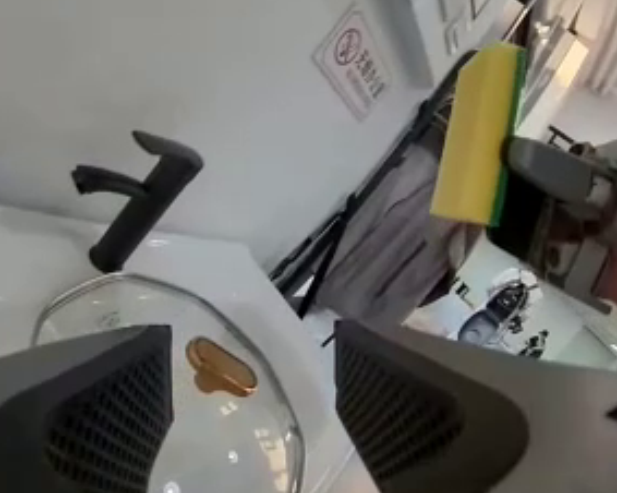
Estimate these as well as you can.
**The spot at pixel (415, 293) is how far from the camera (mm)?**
1046

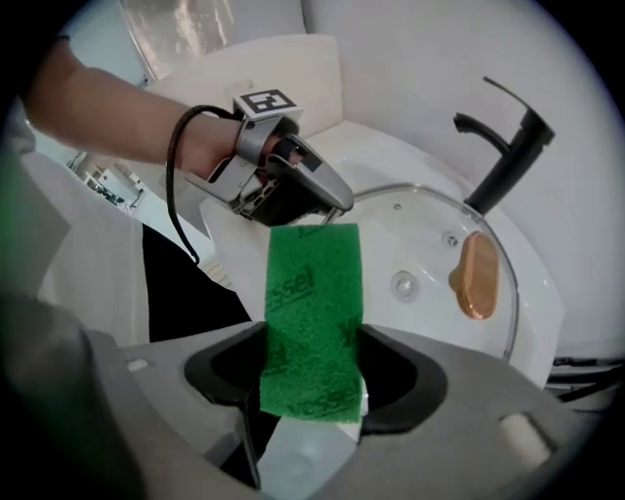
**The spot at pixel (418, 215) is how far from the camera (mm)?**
186

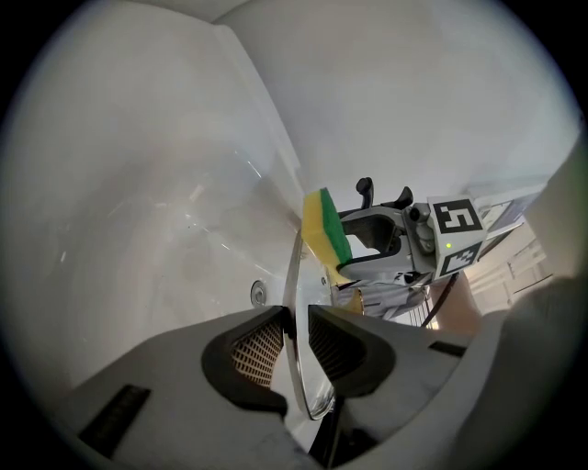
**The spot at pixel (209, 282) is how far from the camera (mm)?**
165

